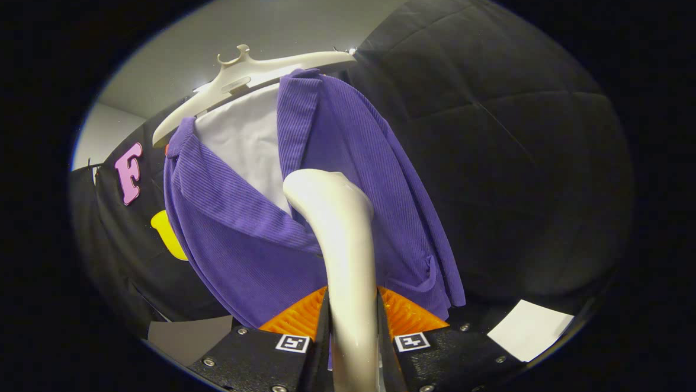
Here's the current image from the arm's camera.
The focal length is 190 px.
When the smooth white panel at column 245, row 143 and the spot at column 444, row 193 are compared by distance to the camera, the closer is the smooth white panel at column 245, row 143.
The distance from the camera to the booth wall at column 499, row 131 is 0.421 meters.
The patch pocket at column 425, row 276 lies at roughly 0.249 meters from the camera.
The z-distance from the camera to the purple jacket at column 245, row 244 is 0.211 meters.
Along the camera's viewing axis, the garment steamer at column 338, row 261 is 0.111 meters out.
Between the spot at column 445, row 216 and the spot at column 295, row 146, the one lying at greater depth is the spot at column 445, row 216.
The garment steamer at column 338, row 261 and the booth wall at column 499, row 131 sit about 0.617 meters from each other.
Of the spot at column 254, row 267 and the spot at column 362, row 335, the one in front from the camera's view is the spot at column 362, row 335.
